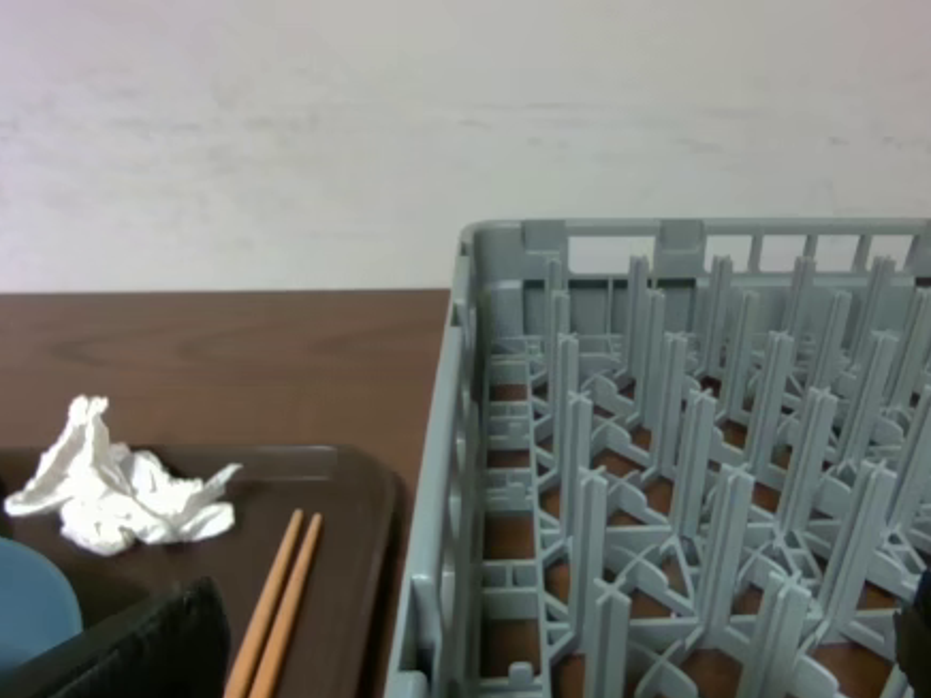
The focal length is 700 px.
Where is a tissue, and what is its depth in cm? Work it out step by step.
Position in the image: (101, 481)
Edge pixels: (48, 452), (214, 535)
Apparent size = √((214 - 48)² + (535 - 452)²) = 186 px
True size ≈ 8.5 cm
Distance = focal length · true size / apparent size = 700 · 8.5 / 186 = 32.0 cm
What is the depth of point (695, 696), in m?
0.249
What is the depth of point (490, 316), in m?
0.459
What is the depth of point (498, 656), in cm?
27.1
